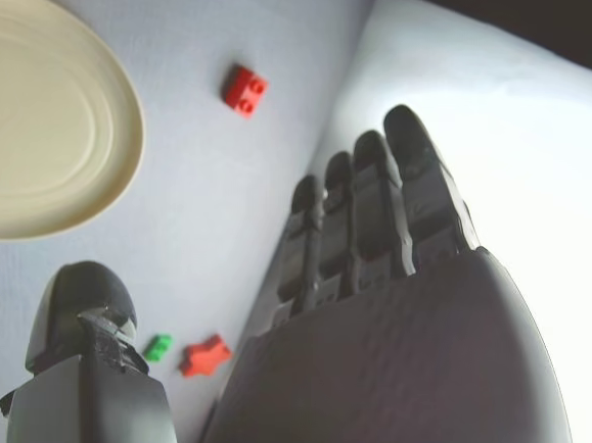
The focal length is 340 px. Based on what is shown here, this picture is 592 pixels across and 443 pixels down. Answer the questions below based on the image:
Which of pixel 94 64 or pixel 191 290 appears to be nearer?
pixel 94 64

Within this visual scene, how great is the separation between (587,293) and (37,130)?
1.401ft

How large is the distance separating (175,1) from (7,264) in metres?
0.204

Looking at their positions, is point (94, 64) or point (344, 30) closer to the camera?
point (94, 64)

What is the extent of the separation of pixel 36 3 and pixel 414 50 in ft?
0.926

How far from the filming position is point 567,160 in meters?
0.261

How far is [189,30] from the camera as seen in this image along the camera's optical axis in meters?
0.237

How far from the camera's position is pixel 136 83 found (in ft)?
0.757

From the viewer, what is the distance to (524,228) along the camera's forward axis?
29.5 cm

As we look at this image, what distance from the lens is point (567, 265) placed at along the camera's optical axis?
11.00 inches

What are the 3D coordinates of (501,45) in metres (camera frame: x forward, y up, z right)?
(0.279, 0.147, 0.171)

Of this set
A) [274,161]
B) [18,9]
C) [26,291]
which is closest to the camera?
[18,9]

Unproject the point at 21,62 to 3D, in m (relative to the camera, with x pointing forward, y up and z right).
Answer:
(0.189, 0.084, -0.145)

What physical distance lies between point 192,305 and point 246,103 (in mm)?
222

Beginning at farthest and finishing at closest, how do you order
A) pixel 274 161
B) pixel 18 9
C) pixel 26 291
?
1. pixel 274 161
2. pixel 26 291
3. pixel 18 9

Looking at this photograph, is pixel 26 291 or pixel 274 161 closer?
pixel 26 291

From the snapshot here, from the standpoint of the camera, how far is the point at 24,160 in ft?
0.681

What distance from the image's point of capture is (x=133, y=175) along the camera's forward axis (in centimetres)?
24.2

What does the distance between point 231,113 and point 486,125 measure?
0.722 feet

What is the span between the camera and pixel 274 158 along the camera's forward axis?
1.133 ft

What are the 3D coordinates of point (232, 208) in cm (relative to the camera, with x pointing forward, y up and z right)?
(33.9, 1.2, -6.3)

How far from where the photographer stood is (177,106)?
0.256 m

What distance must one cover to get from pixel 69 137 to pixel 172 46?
0.088 metres
